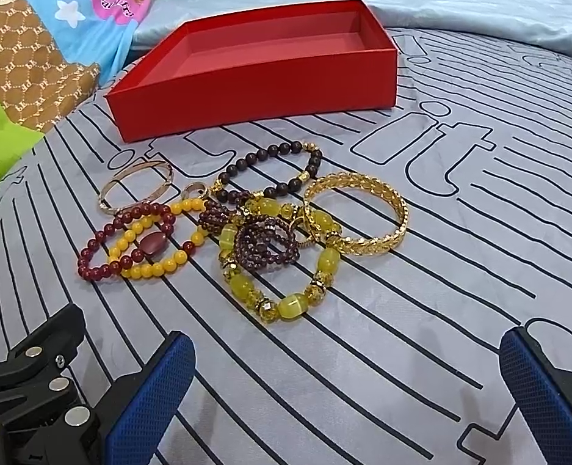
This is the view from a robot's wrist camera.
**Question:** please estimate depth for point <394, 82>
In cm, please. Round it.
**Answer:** 27 cm

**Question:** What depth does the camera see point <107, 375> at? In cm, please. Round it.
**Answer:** 16 cm

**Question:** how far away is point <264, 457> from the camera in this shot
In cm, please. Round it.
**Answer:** 13 cm

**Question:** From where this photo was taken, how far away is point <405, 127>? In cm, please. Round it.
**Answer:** 27 cm

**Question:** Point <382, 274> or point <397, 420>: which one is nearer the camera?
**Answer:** Point <397, 420>

